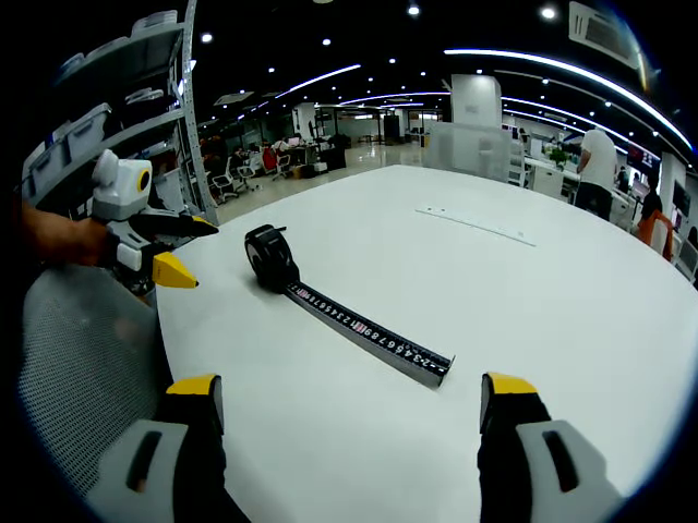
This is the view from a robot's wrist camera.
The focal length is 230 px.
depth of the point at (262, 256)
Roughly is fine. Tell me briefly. Looks like 11 inches.
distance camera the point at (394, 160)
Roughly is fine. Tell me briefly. Depth: 177 inches.
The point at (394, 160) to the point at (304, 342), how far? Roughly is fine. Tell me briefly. About 195 inches apart.
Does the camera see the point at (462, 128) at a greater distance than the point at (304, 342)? Yes
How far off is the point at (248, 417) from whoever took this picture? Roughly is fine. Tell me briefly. It's roughly 6 inches from the lens.
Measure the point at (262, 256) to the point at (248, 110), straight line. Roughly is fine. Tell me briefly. Approximately 261 inches.
